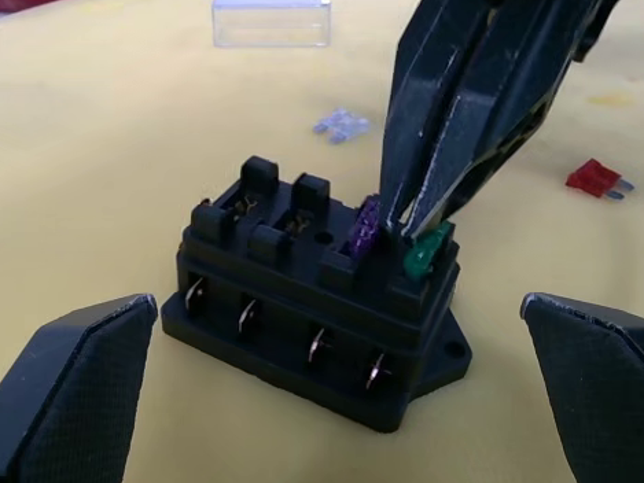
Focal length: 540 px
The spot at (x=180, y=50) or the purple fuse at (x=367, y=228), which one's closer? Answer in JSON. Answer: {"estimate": "purple fuse at (x=367, y=228)"}
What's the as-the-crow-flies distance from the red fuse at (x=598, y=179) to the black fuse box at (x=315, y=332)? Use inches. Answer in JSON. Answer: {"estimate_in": 5.4}
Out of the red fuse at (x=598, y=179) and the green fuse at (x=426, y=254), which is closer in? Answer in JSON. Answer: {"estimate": "green fuse"}
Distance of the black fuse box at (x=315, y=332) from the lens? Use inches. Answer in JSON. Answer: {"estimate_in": 5.0}
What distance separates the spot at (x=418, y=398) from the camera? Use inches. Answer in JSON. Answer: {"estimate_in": 5.1}
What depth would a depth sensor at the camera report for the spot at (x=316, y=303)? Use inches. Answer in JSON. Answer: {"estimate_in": 4.9}
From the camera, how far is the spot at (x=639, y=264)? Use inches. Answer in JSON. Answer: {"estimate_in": 6.7}
